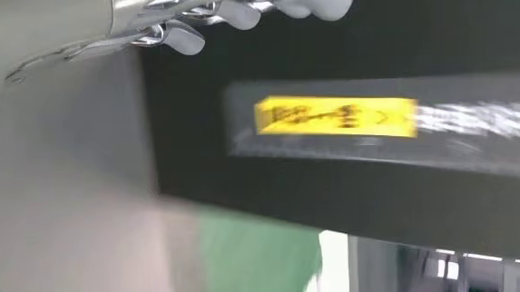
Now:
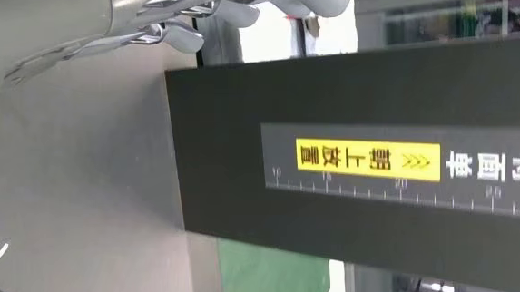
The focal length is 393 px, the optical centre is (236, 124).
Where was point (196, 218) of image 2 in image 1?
[167, 190]
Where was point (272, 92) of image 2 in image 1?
[237, 50]
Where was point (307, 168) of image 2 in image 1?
[275, 130]
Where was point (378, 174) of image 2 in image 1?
[348, 133]
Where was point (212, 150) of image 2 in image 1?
[179, 116]
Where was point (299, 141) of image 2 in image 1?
[266, 102]
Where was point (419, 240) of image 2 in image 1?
[393, 203]
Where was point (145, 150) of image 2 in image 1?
[108, 118]
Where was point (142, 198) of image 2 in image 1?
[107, 169]
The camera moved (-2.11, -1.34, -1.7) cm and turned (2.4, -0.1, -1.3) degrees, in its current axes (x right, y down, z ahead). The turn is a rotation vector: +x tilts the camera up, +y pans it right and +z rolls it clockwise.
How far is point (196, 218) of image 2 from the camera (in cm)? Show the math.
In image 1: (167, 190)
Lens distortion: small
With the camera's turn undone = (167, 190) rotated by (-2.4, 0.1, 1.3) degrees = (165, 205)
Parallax in x = 165 − 196 = -31 px
Pixels from centre = 165 − 236 = -71 px
Depth = (focal length × move right − pixels from centre × move ahead) / parallax = (393 × (-2.11) − (-71) × (-1.7)) / (-31) = (-829.23 − 120.7) / (-31) = -949.93 / (-31) = 30.6 cm
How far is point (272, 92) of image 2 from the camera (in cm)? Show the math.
In image 1: (237, 50)
Lens distortion: small
With the camera's turn undone = (237, 50) rotated by (-2.4, 0.1, 1.3) degrees = (239, 67)
Parallax in x = 239 − 272 = -33 px
Pixels from centre = 239 − 236 = 3 px
Depth = (focal length × move right − pixels from centre × move ahead) / parallax = (393 × (-2.11) − 3 × (-1.7)) / (-33) = (-829.23 − (-5.1)) / (-33) = -824.13 / (-33) = 25.0 cm
